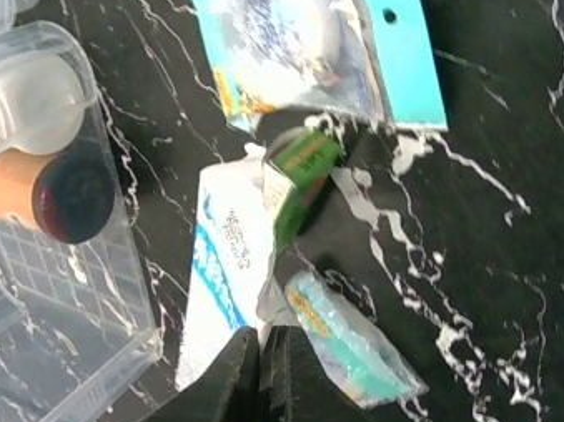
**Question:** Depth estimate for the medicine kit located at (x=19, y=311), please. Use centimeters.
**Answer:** 34.0cm

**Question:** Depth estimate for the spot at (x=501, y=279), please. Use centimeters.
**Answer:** 24.3cm

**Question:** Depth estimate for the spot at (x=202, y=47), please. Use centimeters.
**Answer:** 27.1cm

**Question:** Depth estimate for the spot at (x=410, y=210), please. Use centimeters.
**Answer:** 25.2cm

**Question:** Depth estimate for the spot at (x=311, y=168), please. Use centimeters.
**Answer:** 24.2cm

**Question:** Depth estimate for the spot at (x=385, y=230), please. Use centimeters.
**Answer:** 26.3cm

